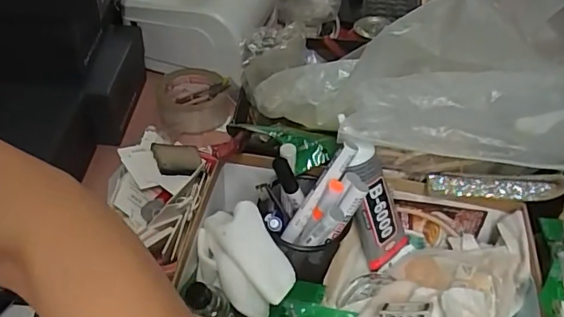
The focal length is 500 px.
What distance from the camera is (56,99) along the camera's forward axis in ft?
1.942

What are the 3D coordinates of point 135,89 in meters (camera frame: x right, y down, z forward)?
(-0.211, -0.099, 0.694)

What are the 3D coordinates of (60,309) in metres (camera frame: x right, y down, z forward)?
(-0.118, 0.081, 0.253)

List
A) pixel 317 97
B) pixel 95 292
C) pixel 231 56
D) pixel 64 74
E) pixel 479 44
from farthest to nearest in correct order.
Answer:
pixel 231 56 > pixel 64 74 > pixel 317 97 > pixel 479 44 > pixel 95 292

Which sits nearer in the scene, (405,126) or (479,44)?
(479,44)

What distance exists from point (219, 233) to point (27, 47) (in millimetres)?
323

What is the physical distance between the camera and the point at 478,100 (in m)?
0.425

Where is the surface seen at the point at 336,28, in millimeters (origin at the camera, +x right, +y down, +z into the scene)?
(87, -212, 830)

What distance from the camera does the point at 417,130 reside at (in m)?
0.454

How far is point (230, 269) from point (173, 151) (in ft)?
0.564

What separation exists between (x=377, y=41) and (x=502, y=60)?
0.101 meters

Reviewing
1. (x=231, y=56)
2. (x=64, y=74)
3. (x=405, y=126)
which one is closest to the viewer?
(x=405, y=126)

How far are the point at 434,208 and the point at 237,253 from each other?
213mm

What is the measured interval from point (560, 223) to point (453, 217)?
0.089 meters

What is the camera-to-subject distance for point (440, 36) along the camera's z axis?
402 millimetres

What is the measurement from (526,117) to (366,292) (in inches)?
8.44

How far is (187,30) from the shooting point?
2.181 feet

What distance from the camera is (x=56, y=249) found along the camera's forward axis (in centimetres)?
24.9

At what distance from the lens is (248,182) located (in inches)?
21.86

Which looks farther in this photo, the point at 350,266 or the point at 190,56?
the point at 190,56

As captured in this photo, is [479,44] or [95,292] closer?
[95,292]

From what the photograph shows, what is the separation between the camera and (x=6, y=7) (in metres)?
0.503

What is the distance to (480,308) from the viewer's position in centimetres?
42.9
